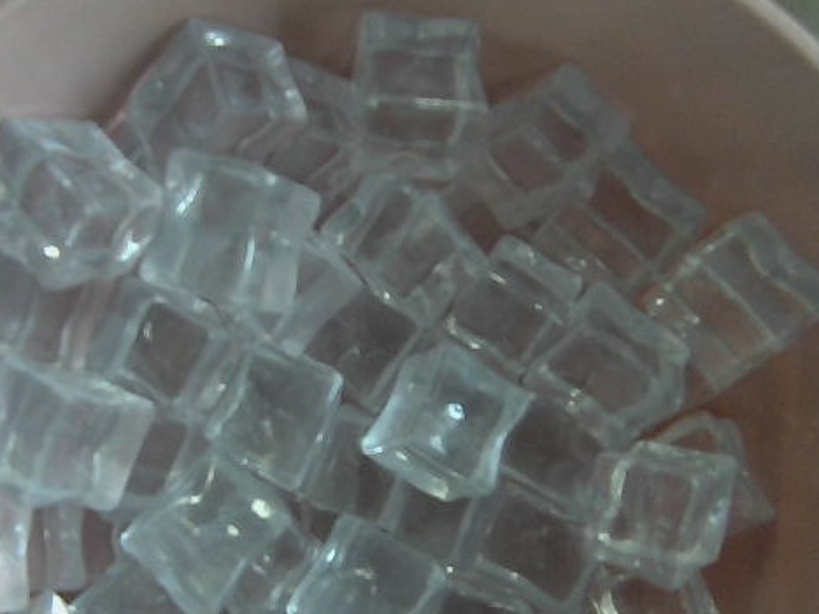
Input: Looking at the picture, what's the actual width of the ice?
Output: The ice: about 26 mm.
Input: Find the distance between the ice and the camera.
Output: About 146 mm.
